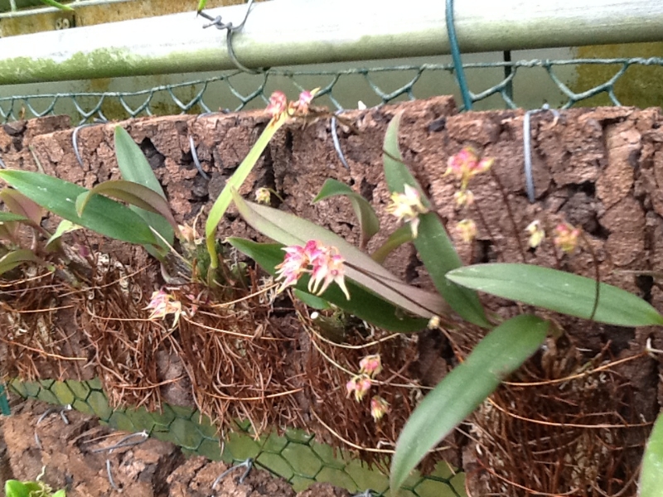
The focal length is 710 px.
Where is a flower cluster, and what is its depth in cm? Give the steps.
Pixel: (464, 195)
Edge pixels: (465, 242), (467, 147)
Span in pixels = sqrt((467 - 465)^2 + (242 - 147)^2) = 95 px
True span: about 5.6 cm
Depth = focal length * true span / span in pixels = 710 * 5.6 / 95 = 41.9 cm
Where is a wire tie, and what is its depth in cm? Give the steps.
Pixel: (529, 148)
Edge pixels: (529, 201), (535, 108)
Span in pixels = sqrt((535 - 529)^2 + (201 - 108)^2) = 93 px
True span: about 5.9 cm
Depth = focal length * true span / span in pixels = 710 * 5.9 / 93 = 45.0 cm
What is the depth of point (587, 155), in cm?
44.2
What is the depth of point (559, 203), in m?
0.46
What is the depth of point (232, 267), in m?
0.59
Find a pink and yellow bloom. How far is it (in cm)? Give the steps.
Pixel: (313, 266)
Edge pixels: (278, 264), (344, 272)
Span in pixels = sqrt((344 - 278)^2 + (272 - 264)^2) = 66 px
True span: about 3.8 cm
Depth = focal length * true span / span in pixels = 710 * 3.8 / 66 = 40.9 cm
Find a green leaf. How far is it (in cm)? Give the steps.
Pixel: (349, 253)
Edge pixels: (233, 198), (447, 312)
Span in pixels = sqrt((447 - 233)^2 + (312 - 198)^2) = 242 px
True span: about 15.4 cm
Depth = focal length * true span / span in pixels = 710 * 15.4 / 242 = 45.2 cm
